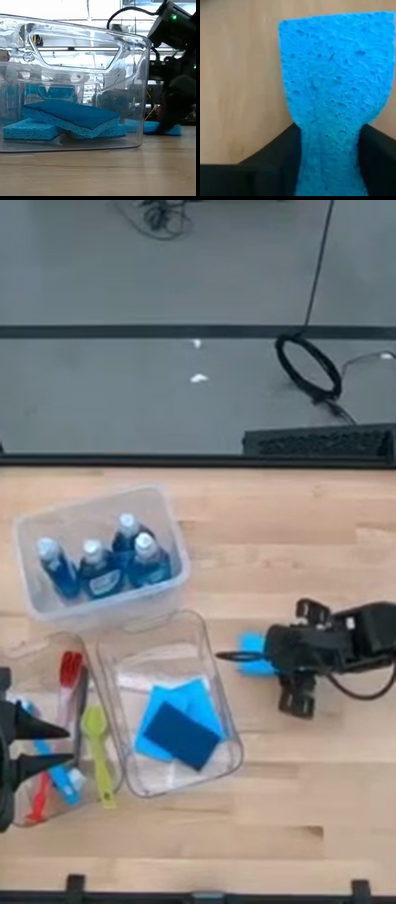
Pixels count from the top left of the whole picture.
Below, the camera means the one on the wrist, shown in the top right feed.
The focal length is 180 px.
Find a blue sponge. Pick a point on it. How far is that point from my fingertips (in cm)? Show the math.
Where the fingertips would meet: pixel (325, 127), depth: about 10.9 cm
Blue sponge: pixel (337, 79), depth: about 8.4 cm
Ahead = object depth - fingertip depth = 8.4 - 10.9 = -2.5 cm
Right of the fingertips: about 0.3 cm
Down from the fingertips: about -2.7 cm
Distance = sqrt(ahead^2 + right^2 + down^2) = sqrt((-2.5)^2 + 0.3^2 + (-2.7)^2) = 3.7 cm
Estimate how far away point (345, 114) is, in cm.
8.5
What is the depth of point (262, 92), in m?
0.104
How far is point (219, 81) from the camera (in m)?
0.104
